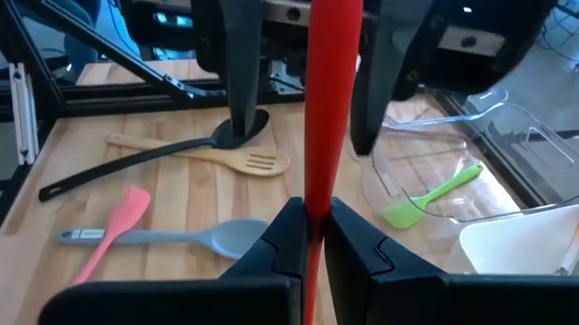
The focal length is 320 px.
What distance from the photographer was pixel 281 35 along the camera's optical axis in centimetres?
15.3

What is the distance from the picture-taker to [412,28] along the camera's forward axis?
4.43 inches

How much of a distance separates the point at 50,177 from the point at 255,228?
317mm

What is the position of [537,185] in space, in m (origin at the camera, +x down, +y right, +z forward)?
(0.034, 0.371, 0.475)

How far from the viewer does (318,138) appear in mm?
75

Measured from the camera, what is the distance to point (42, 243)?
0.390m

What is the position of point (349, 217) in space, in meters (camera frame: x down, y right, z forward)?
(0.015, 0.017, 0.088)

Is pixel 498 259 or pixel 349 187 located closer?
pixel 498 259

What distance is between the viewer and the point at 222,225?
0.403m

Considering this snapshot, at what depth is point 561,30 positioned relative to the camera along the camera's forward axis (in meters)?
2.963

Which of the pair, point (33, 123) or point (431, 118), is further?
point (431, 118)

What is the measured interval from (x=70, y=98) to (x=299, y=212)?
641 mm

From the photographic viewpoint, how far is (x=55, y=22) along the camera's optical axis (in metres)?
0.449

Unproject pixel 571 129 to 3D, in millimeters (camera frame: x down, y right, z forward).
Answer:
(-221, 1872, 2099)

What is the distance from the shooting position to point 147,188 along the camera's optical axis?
46.0cm

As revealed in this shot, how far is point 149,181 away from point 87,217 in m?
0.091

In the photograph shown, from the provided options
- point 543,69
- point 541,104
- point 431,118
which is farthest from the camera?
point 543,69

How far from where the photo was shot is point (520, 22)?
0.440ft

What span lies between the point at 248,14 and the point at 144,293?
0.099 meters

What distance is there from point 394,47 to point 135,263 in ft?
1.258

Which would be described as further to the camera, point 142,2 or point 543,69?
point 543,69

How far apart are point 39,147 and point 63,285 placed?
258mm

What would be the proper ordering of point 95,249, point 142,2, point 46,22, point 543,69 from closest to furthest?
point 142,2 < point 95,249 < point 46,22 < point 543,69
